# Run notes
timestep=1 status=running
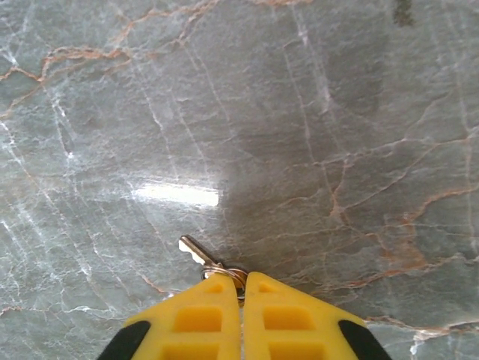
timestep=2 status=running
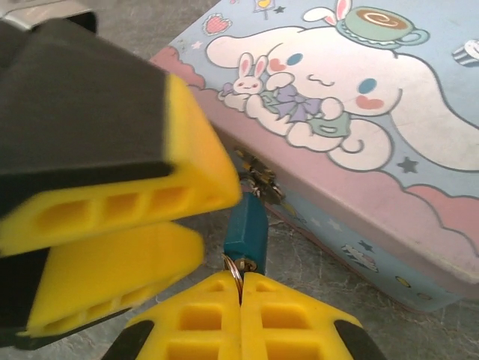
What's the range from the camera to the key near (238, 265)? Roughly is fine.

Approx. 10 cm

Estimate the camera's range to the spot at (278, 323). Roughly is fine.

Approx. 7 cm

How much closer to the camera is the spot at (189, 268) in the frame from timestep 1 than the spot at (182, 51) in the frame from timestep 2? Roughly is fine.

5 cm

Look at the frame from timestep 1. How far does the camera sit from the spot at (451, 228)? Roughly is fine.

Approx. 7 cm

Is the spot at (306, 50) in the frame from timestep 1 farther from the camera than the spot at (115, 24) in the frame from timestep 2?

No

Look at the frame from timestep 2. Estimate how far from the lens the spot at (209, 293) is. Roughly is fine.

Approx. 8 cm

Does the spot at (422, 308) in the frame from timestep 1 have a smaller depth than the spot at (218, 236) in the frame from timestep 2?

Yes

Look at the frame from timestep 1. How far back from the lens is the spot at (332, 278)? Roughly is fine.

Approx. 9 cm

